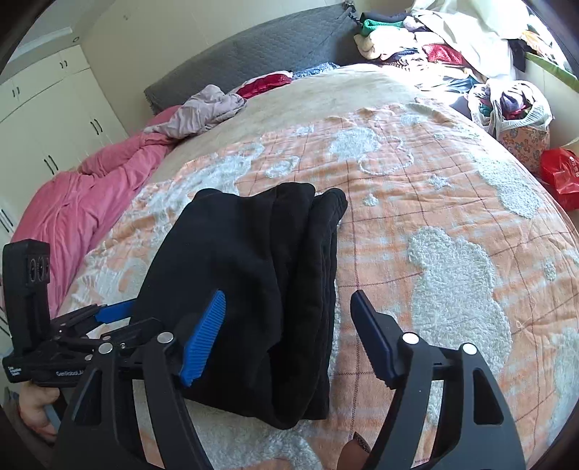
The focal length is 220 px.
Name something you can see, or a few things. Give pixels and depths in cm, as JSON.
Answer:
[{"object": "black garment", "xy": [250, 286], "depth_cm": 15.0}, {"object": "orange-and-white blanket", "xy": [416, 203], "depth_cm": 21.9}]

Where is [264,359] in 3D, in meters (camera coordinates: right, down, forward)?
(-0.012, 0.066, 0.107)

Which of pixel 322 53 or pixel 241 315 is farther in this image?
pixel 322 53

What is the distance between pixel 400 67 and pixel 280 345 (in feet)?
4.942

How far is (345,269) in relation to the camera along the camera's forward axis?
199 millimetres

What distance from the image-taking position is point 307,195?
0.211 m

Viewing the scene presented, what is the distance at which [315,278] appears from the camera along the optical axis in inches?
5.59

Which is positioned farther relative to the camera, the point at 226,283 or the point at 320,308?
the point at 226,283

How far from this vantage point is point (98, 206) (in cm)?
58.7

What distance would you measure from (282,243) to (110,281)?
412 millimetres

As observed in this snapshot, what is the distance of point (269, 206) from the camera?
21.5 centimetres

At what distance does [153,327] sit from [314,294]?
128 mm

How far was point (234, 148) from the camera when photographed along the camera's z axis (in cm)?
56.2

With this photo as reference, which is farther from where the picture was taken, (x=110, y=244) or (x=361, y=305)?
(x=110, y=244)

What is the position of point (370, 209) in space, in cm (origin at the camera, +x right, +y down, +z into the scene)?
(9.3, -3.2, 23.8)

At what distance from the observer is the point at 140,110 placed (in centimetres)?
192.3

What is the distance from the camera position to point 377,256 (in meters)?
0.195

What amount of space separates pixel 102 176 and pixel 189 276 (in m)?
1.145
